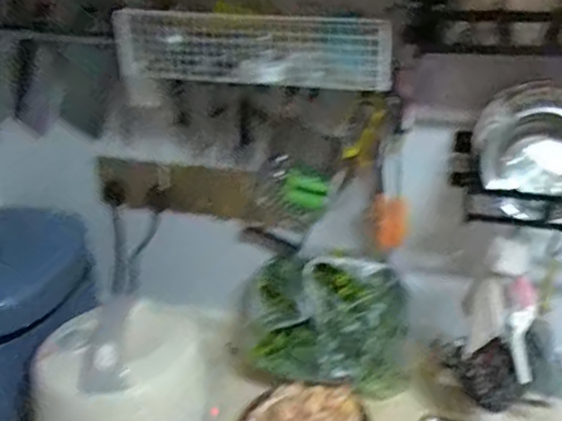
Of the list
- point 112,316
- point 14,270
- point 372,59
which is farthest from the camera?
point 14,270

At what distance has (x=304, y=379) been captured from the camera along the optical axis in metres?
0.947

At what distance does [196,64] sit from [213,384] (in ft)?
1.487

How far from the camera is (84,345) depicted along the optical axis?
80.6 centimetres

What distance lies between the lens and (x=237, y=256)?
3.627 ft

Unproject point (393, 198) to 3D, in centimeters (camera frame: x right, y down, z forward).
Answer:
(16.6, -1.8, 85.8)

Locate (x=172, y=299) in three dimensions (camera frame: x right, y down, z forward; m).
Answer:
(-0.198, 0.166, 1.155)

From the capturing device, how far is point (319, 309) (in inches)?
37.23

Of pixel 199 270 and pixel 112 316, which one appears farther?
pixel 199 270

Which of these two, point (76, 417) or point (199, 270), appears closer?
point (76, 417)

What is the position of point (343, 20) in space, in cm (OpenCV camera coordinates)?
(7.7, -23.7, 72.3)

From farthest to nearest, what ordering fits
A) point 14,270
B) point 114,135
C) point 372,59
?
point 114,135, point 14,270, point 372,59

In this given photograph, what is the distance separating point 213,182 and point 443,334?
0.478 metres

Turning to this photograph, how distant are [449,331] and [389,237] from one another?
0.230m

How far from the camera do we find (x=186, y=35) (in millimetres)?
805

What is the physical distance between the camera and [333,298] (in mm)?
959

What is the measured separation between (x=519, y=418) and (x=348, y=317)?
323mm

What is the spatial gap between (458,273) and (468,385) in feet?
0.735

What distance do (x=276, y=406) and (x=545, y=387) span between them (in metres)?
0.436

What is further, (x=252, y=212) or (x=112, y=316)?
(x=252, y=212)

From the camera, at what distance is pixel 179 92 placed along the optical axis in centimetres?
91.2

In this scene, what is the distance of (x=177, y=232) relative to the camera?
110.7 centimetres

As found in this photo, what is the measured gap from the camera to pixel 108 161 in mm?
1072
